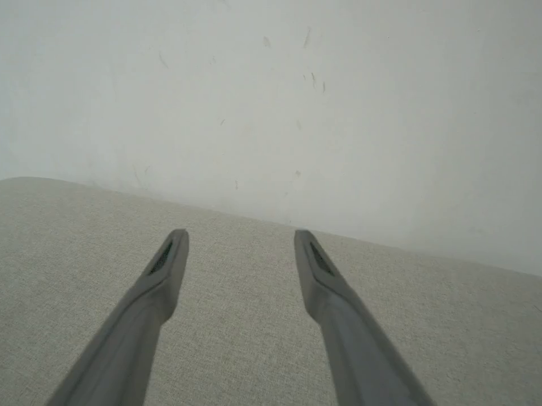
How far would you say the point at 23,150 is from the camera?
72.1cm

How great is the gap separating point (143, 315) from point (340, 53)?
45.1cm

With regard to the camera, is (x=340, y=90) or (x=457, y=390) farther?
(x=340, y=90)

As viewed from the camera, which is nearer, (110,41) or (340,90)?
(340,90)

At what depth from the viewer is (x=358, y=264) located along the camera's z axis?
0.365 meters

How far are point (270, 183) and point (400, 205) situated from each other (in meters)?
0.235

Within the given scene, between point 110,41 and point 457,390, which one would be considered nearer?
point 457,390

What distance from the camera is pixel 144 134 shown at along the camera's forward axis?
58.4 centimetres

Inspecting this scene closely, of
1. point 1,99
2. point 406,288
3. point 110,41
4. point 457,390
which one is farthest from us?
point 1,99

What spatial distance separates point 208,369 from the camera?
216 mm

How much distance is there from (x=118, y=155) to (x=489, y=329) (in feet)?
2.356

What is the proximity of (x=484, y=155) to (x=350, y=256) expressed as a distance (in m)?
0.260

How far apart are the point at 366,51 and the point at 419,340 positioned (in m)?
0.374

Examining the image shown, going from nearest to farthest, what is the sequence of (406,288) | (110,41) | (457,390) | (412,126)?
(457,390) < (406,288) < (412,126) < (110,41)

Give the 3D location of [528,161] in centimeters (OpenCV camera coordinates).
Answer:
(37.0, -6.0, 42.3)

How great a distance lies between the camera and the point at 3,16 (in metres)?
0.537

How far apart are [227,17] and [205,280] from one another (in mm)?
406

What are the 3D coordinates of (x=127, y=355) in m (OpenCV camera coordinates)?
(-0.032, 0.035, 0.059)

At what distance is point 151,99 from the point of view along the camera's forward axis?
53.9 centimetres

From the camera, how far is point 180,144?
0.569 metres

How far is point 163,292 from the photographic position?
79mm

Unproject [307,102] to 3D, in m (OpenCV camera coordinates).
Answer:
(0.058, -0.166, 0.464)

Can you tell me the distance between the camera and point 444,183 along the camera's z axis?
46.9 cm
